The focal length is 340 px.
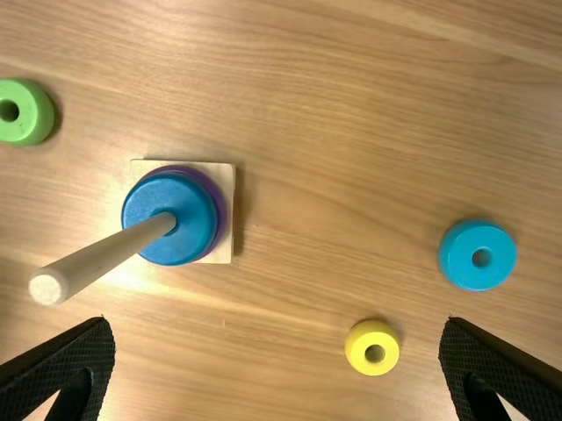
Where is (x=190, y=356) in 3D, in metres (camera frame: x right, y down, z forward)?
(-0.081, 0.137, 0.321)

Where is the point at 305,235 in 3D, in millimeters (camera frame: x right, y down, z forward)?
(26, 21, 302)

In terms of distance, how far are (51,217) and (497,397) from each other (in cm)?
33.6

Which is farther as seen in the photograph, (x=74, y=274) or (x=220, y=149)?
(x=220, y=149)

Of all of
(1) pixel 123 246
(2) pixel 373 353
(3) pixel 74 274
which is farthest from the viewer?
(2) pixel 373 353

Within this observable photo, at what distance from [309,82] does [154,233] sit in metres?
0.17

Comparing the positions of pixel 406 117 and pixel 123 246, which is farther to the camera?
pixel 406 117

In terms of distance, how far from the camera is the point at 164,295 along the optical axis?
1.021 feet

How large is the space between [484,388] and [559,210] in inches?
11.86

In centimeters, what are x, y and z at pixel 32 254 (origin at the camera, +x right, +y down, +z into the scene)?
(-22.0, 3.9, 30.5)

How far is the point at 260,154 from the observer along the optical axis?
290 mm

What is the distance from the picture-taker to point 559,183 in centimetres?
29.4

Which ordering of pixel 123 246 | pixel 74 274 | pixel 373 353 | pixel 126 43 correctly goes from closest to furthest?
pixel 74 274, pixel 123 246, pixel 126 43, pixel 373 353

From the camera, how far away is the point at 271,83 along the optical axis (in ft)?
0.92

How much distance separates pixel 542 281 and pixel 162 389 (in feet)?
1.22

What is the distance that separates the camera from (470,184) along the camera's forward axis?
0.964ft

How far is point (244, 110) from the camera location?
28.3 cm

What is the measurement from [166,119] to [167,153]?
1.12 inches

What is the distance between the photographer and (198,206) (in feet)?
0.78

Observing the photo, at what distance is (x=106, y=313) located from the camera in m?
0.31

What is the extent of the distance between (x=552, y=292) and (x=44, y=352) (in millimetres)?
390

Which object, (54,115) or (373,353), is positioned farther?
(373,353)

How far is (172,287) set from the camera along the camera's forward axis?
31.0 cm
